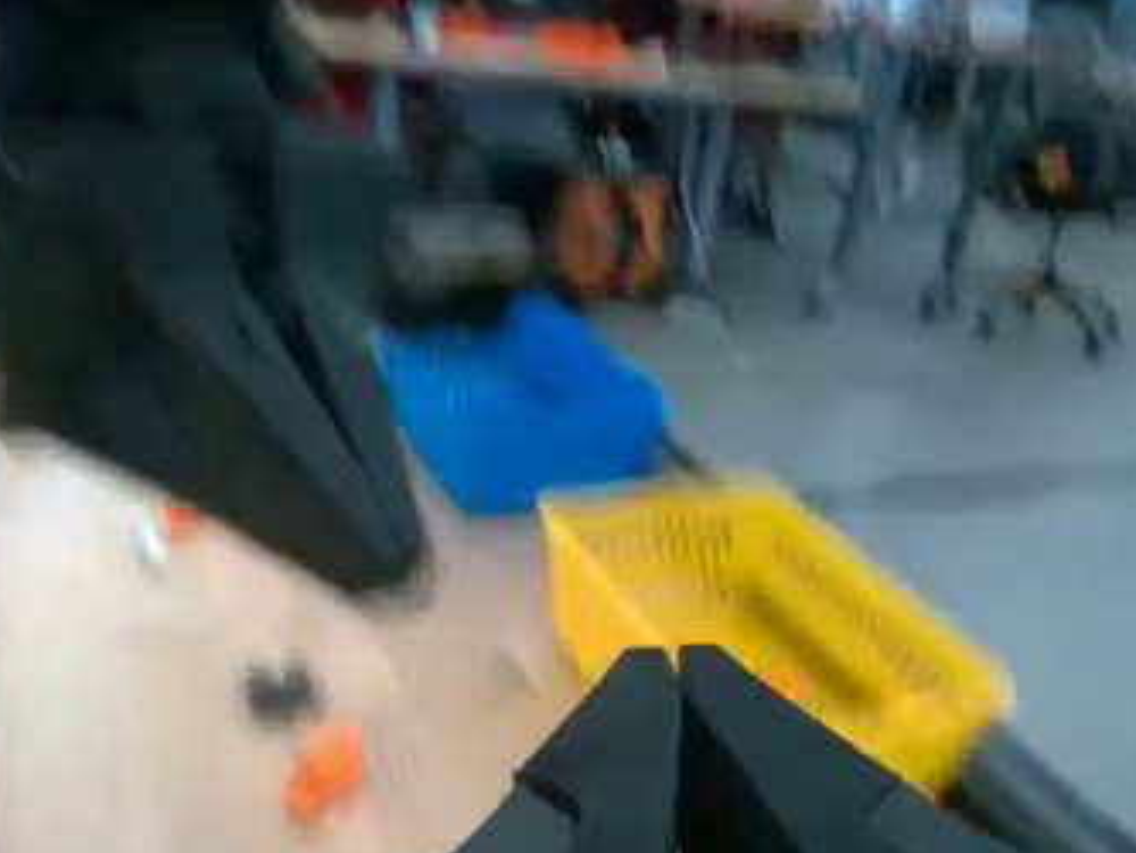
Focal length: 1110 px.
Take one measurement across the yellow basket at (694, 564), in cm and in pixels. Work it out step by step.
Real span ≈ 17.1 cm
Opposite edges: (548, 536), (1010, 693)
Apparent span = √((1010 - 548)² + (693 - 536)²) = 488 px
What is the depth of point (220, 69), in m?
0.201
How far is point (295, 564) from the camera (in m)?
0.179
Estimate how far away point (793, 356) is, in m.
3.460
